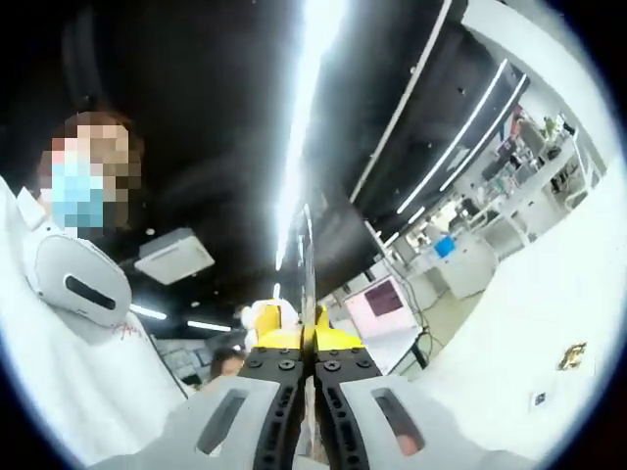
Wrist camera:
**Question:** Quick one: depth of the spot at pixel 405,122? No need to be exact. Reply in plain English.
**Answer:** Roughly 2.7m from the viewpoint.

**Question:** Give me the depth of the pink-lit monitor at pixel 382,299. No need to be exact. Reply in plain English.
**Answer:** The depth is 0.7m.

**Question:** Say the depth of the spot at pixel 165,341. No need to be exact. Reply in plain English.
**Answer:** It's roughly 4.2m from the lens.

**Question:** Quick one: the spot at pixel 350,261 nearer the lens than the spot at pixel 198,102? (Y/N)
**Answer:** Y

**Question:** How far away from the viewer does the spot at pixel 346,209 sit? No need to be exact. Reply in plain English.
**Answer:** Looks like 0.6m.

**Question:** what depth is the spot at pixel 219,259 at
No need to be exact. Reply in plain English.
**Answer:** It's 3.3m away.

